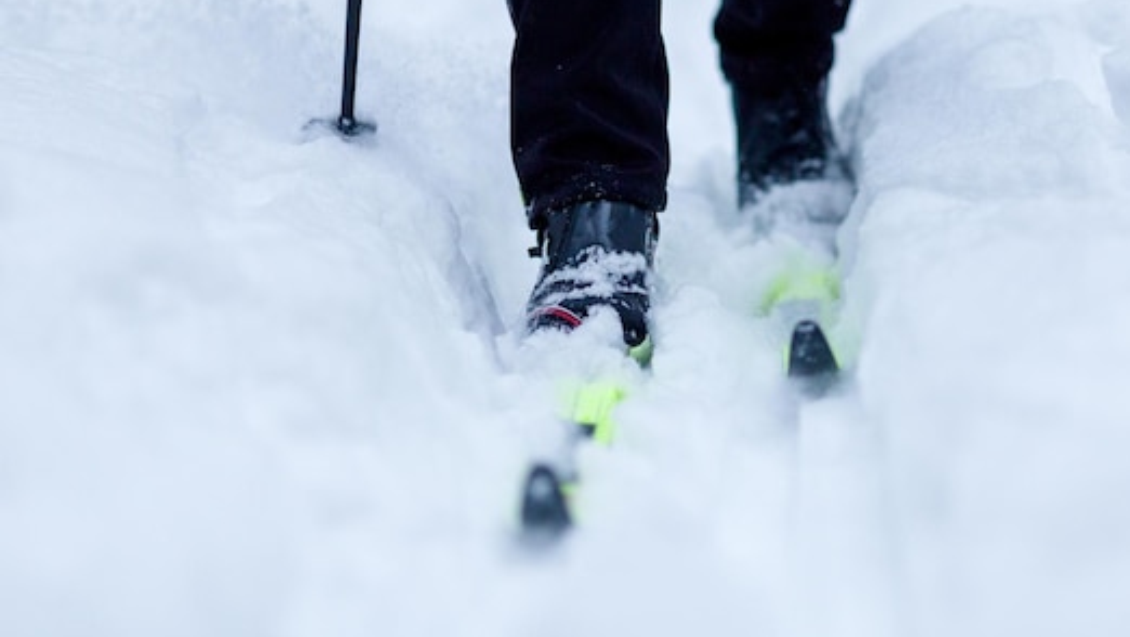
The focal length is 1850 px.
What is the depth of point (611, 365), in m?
1.433
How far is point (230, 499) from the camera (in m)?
1.165
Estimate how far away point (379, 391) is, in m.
1.275
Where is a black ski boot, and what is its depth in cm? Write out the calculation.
Position in the image: (596, 269)
Endpoints: (579, 326), (609, 202)
Apparent size = sqrt((609 - 579)^2 + (326 - 202)^2) = 128 px
Physical size ≈ 10.5 cm
Depth = focal length * physical size / apparent size = 1850 * 10.5 / 128 = 151.8 cm
